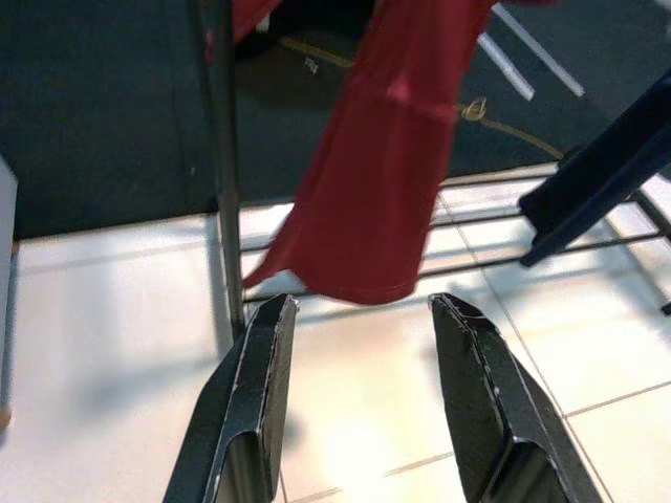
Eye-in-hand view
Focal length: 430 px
pixel (120, 328) depth from viewpoint (m) = 0.808
pixel (449, 309) depth from viewpoint (m) = 0.097
pixel (29, 343) depth from viewpoint (m) = 0.776
pixel (547, 197) depth from viewpoint (m) = 0.801
pixel (213, 271) depth from viewpoint (m) = 0.898
pixel (310, 478) depth from viewpoint (m) = 0.709
